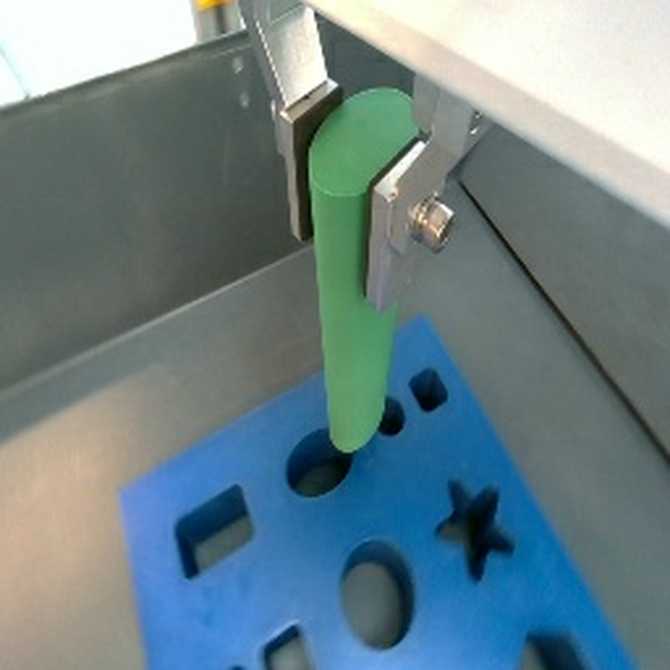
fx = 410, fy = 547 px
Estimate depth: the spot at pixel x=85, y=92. 27.2 cm.
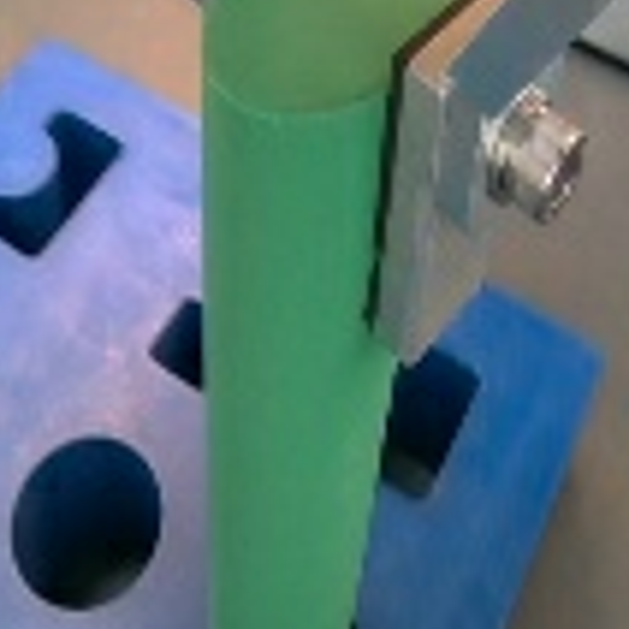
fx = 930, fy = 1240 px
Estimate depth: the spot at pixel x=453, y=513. 26.7 cm.
